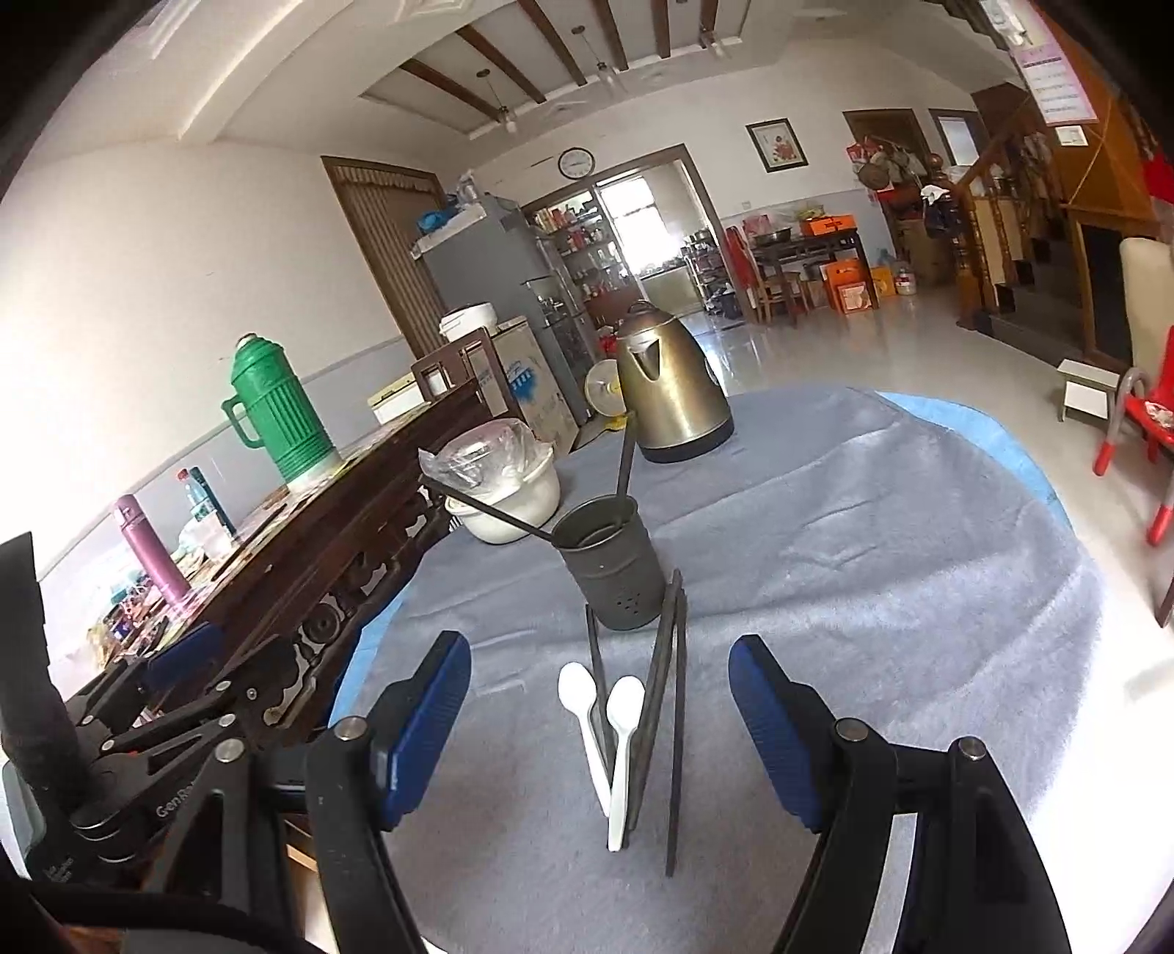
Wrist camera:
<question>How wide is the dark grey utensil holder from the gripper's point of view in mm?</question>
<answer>73</answer>
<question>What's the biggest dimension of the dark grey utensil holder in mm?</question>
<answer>125</answer>
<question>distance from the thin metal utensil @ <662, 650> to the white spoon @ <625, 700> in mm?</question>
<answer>55</answer>
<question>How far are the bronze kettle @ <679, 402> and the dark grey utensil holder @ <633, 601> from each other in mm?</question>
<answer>339</answer>
